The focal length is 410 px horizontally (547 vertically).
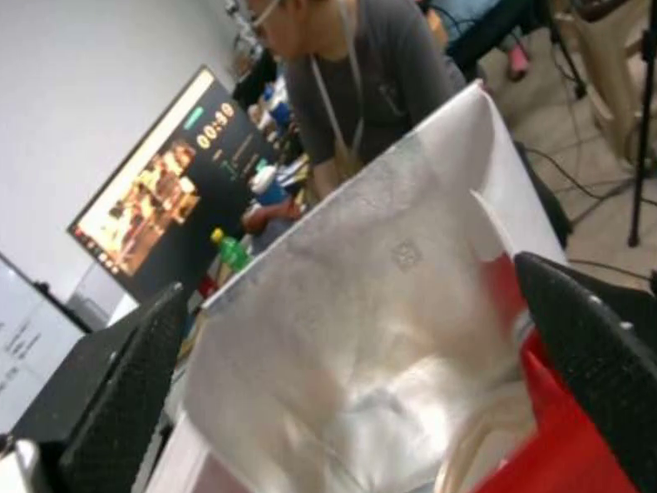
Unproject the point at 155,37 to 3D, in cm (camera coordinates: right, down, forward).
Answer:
(-168.2, -151.7, 385.4)

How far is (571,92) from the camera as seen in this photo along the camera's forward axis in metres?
1.900

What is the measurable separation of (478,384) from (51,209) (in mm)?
2900

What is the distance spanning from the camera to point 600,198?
146.2cm

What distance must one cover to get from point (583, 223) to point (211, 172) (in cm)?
129.5

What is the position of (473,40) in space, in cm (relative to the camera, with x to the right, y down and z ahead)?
(63.0, -67.3, 177.9)

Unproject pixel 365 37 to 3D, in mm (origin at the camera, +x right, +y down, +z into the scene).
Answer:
(87, -371, 963)

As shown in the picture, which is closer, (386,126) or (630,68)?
(386,126)

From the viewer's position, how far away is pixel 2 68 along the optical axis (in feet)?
8.492

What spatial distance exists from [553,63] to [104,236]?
85.88 inches

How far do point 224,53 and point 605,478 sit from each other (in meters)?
5.071

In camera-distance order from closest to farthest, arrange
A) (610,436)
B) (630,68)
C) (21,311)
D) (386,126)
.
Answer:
(610,436)
(386,126)
(630,68)
(21,311)

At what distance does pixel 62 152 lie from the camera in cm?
272.5

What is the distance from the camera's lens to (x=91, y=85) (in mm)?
3096

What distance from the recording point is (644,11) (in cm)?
123.5

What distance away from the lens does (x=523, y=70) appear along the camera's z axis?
225.6 cm

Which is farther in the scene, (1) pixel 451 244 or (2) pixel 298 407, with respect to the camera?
(2) pixel 298 407

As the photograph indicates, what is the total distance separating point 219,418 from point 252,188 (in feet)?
3.412

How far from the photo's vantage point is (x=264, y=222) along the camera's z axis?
133.2 centimetres

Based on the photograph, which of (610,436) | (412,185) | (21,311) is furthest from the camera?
(21,311)

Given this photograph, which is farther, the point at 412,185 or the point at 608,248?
the point at 608,248

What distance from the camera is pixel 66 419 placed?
72mm

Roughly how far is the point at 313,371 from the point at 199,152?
993mm
